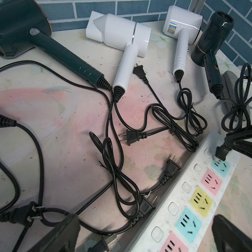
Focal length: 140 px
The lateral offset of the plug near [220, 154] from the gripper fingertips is 13.3 centimeters right.
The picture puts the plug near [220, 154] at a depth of 25.1 centimeters.
